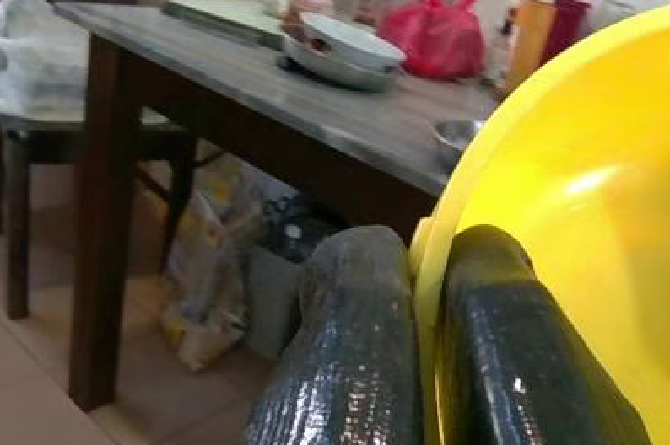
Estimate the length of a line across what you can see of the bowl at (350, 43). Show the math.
Actual size ~ 13.4 cm
Endpoints: (304, 27), (403, 62)
Apparent size = sqrt((403 - 304)**2 + (62 - 27)**2) = 105 px
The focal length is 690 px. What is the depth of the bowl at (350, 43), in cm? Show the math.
Depth = focal length * actual size / apparent size = 690 * 13.4 / 105 = 88.1 cm
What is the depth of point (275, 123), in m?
0.787
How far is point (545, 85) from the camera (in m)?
0.095
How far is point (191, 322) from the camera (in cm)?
137.1
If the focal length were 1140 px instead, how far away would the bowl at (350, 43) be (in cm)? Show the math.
Depth = focal length * actual size / apparent size = 1140 * 13.4 / 105 = 145.5 cm
